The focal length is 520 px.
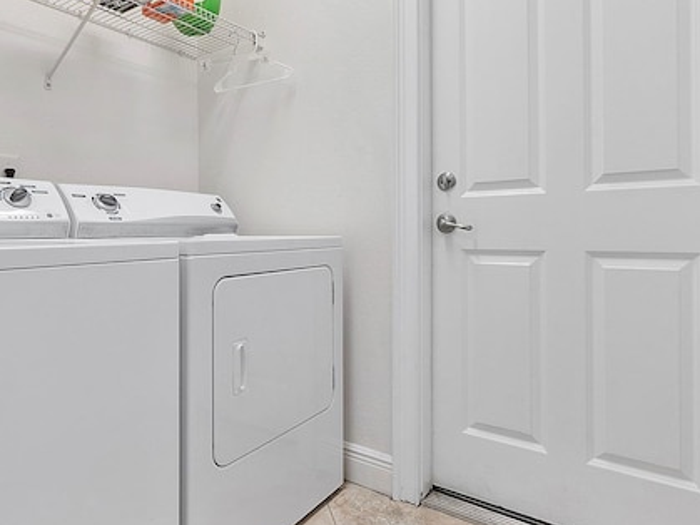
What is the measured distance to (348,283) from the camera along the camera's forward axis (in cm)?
177

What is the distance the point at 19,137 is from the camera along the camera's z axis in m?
1.45

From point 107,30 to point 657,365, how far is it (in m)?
1.93

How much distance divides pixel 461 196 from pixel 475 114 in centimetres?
25

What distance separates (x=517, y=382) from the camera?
1579 millimetres

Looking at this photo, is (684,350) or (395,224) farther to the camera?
(395,224)

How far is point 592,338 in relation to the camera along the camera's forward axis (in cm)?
147

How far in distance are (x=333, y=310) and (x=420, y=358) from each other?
11.9 inches

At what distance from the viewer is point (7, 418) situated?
2.53 ft

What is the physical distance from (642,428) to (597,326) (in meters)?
0.26

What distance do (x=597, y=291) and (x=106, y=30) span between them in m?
1.75

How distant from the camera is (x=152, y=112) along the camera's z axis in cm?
189

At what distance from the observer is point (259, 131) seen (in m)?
1.89

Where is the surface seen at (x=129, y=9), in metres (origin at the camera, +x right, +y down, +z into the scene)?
(-0.70, -0.80, 1.51)

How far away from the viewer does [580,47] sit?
56.7 inches

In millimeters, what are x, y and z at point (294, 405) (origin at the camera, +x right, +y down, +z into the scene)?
(-161, 398, 1468)

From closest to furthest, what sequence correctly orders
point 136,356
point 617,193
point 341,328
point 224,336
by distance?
1. point 136,356
2. point 224,336
3. point 617,193
4. point 341,328

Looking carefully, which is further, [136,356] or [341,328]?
[341,328]

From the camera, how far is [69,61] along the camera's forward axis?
158cm

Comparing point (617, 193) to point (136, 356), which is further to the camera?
point (617, 193)

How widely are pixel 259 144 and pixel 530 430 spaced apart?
1.28 m

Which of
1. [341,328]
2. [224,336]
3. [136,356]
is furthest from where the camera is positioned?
[341,328]

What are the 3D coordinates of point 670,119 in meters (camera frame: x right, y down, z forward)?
(0.76, -0.35, 1.35)
